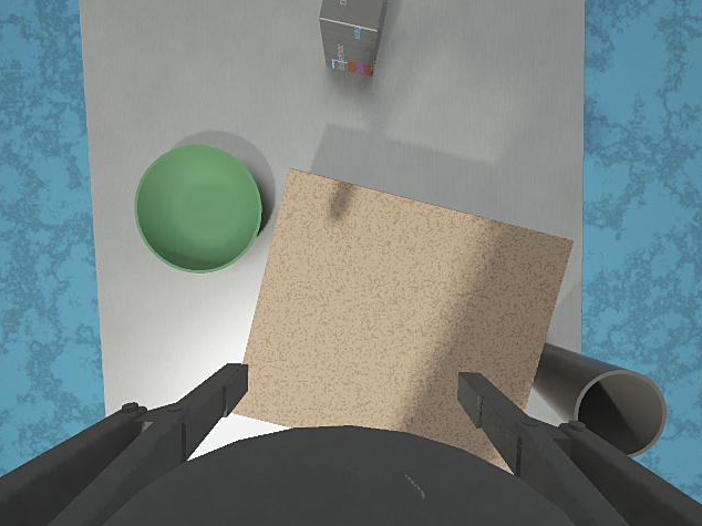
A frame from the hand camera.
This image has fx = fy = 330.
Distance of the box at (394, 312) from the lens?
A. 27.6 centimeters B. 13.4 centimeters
A. 27.6 centimeters
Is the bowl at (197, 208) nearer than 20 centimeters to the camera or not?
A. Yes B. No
B. No
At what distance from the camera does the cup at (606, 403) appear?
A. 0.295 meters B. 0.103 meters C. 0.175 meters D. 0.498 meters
A. 0.295 meters
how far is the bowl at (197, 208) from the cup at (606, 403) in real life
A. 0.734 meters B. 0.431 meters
B. 0.431 meters
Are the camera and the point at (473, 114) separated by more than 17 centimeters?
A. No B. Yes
B. Yes
